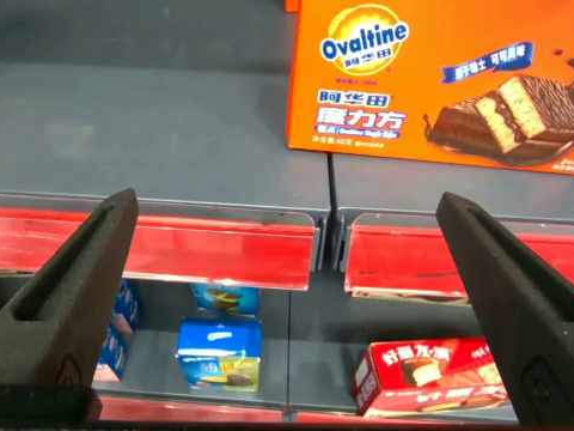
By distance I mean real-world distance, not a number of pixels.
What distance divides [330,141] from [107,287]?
0.17 meters

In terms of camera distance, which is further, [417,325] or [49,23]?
[417,325]

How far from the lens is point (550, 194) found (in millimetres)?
234

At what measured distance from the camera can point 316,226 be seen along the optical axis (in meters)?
0.22

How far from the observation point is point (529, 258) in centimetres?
9.6

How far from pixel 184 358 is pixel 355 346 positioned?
26.8cm

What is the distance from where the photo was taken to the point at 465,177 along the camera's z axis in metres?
0.24

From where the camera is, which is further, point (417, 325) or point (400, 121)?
point (417, 325)

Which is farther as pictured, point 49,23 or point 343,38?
point 49,23

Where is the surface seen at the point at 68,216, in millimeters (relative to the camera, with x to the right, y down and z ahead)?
(-123, 0, 213)

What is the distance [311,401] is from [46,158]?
0.46 meters

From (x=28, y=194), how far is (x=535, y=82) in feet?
0.91

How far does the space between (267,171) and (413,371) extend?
35.7cm

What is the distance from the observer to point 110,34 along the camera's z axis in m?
0.34

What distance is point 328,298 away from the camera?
63.7 centimetres

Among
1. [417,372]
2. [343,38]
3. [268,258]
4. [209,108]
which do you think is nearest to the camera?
[343,38]

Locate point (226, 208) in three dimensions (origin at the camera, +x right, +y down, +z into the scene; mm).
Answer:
(-34, -4, 217)

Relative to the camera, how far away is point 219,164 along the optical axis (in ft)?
0.78

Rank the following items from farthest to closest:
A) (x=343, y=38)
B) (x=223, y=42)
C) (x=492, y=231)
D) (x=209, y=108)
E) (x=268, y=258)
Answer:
(x=223, y=42)
(x=209, y=108)
(x=268, y=258)
(x=343, y=38)
(x=492, y=231)

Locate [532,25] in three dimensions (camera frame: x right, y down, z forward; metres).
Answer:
(0.110, -0.085, 0.181)

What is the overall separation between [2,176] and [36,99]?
0.08m

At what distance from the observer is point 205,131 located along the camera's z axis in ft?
0.85

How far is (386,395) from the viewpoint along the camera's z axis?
0.47m
